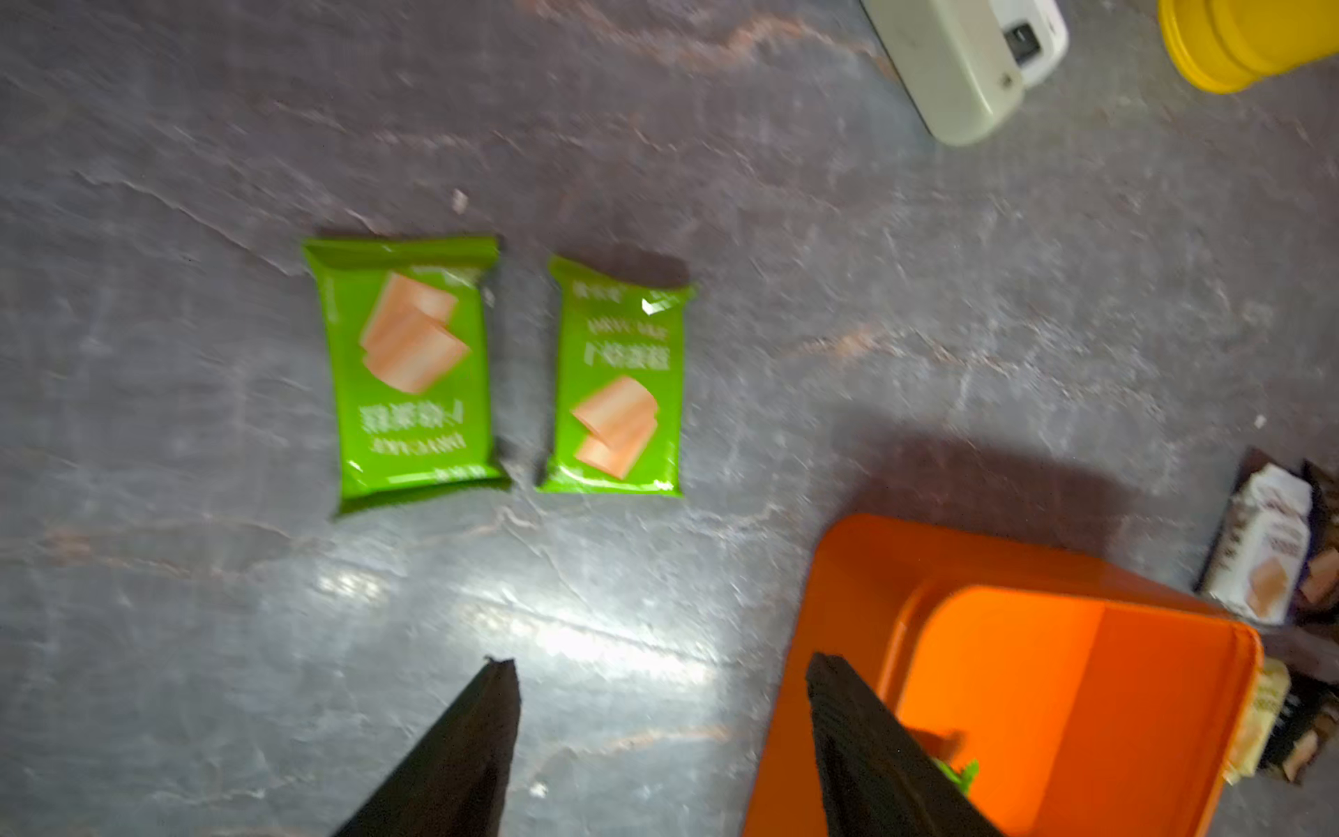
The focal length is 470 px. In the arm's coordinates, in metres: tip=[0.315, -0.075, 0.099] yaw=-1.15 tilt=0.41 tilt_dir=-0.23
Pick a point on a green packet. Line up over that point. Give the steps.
Green packet: at (621, 341)
Going straight down, the gripper lands at: (605, 520)
Error right in the image ≈ 0.005 m
Error up in the image ≈ 0.065 m
Image right, in the arm's axes = (cos(yaw), sin(yaw)) = (cos(-1.15), sin(-1.15)) = (0.408, -0.913)
Image up, in the arm's axes = (-sin(yaw), cos(yaw)) = (0.913, 0.408)
Move = error right * image right + error up * image up = 0.005 * (0.408, -0.913) + 0.065 * (0.913, 0.408) = (0.061, 0.022) m
Target = tip + move = (0.315, -0.075) + (0.061, 0.022) = (0.376, -0.053) m
Distance to move = sqrt(0.061^2 + 0.022^2) = 0.065 m
Lined up before the move (within 0.02 m)? 0.065 >= 0.02, so no
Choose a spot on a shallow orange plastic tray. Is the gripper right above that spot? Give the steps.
Shallow orange plastic tray: at (1076, 675)
Going straight down, the gripper lands at: (605, 520)
Error right in the image ≈ 0.256 m
Error up in the image ≈ -0.108 m
Image right, in the arm's axes = (cos(yaw), sin(yaw)) = (cos(-1.15), sin(-1.15)) = (0.408, -0.913)
Image up, in the arm's axes = (-sin(yaw), cos(yaw)) = (0.913, 0.408)
Move = error right * image right + error up * image up = 0.256 * (0.408, -0.913) + (-0.108) * (0.913, 0.408) = (0.006, -0.278) m
Target = tip + move = (0.315, -0.075) + (0.006, -0.278) = (0.321, -0.353) m
Distance to move = sqrt(0.006^2 + (-0.278)^2) = 0.278 m
Lined up (within 0.02 m)? 0.278 >= 0.02, so no
